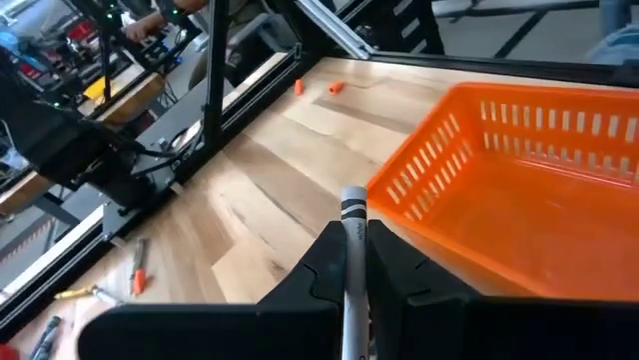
1. How much is the distance from pixel [554, 36] to the orange basket at [519, 200]?
That's roughly 63.8 inches.
2. Compute the depth of the orange basket at [519, 200] in camera coordinates.
The depth is 8.1 inches.
3. Where along the depth axis is pixel [614, 46], counting from the camera?
The camera is 9.4 inches from pixel [614, 46].
4. Between pixel [142, 76] and pixel [425, 120], which is nearer the lens?
Should be pixel [425, 120].
5. Estimate the true distance between pixel [62, 115] and pixel [142, 76].
The distance is about 47.2 inches.
6. Pixel [62, 115] further away than pixel [554, 36]? True or false?
false
7. how much farther is pixel [288, 265] compared to pixel [341, 295]
Roughly 8.3 inches farther from the camera.
